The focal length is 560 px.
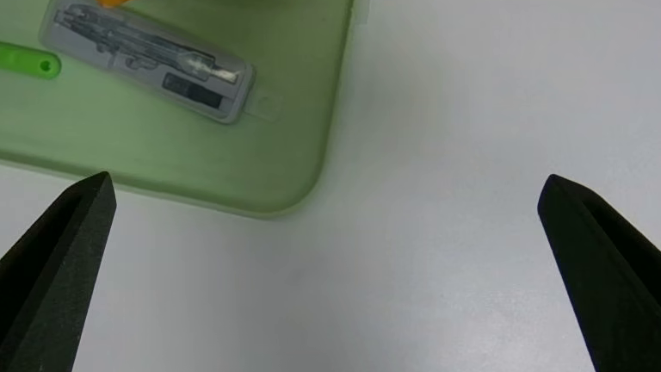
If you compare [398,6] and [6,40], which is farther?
[6,40]

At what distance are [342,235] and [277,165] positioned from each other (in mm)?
52

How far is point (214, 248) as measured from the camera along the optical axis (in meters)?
0.313

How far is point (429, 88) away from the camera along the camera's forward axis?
0.979 ft

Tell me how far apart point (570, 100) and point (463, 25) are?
0.065m

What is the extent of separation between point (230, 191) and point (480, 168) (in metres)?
0.134

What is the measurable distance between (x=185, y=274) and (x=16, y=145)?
0.133m

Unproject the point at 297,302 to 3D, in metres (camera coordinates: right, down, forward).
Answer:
(-0.019, 0.065, 0.307)

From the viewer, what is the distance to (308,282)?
307 millimetres

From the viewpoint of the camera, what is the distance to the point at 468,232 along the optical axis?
0.296 meters

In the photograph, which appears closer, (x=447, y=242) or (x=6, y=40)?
(x=447, y=242)

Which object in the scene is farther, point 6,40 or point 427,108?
point 6,40

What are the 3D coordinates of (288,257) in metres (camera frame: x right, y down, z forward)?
(-0.024, 0.039, 0.308)

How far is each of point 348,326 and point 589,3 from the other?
20.3 cm

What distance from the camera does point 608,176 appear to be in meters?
0.288

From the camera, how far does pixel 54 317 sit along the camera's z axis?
90 millimetres

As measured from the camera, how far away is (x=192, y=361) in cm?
31.5

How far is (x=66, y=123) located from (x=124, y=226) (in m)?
0.071

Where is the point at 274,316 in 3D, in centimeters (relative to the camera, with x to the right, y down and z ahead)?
(-3.2, 7.3, 30.9)

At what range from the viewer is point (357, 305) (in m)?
0.303

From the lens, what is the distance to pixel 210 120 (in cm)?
31.2
